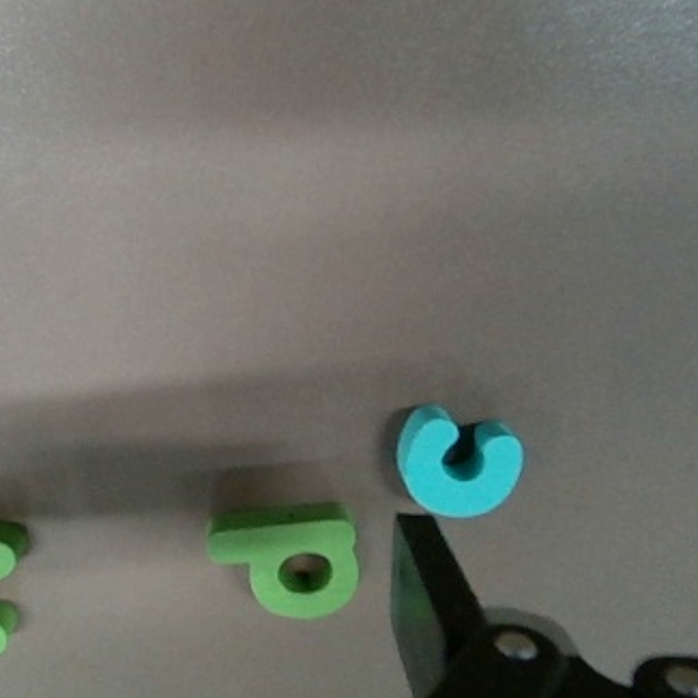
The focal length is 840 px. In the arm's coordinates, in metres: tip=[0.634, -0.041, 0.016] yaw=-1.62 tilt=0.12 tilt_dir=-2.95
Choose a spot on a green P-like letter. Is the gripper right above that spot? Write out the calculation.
Green P-like letter: pixel (295, 548)
Spot straight below the gripper: (182, 508)
Offset right in the image: about 0.024 m
Offset up in the image: about -0.007 m
Image right, in the arm's axes = (cos(yaw), sin(yaw)) = (cos(-1.62), sin(-1.62)) = (-0.049, -0.999)
Image up, in the arm's axes = (-sin(yaw), cos(yaw)) = (0.999, -0.049)
Move = offset right * image right + offset up * image up = 0.024 * (-0.049, -0.999) + (-0.007) * (0.999, -0.049) = (-0.008, -0.024) m
Target = tip + move = (0.634, -0.041) + (-0.008, -0.024) = (0.626, -0.065) m
Distance to move = sqrt((-0.008)^2 + (-0.024)^2) = 0.025 m
Lined up (within 0.02 m)? 0.025 >= 0.02, so no
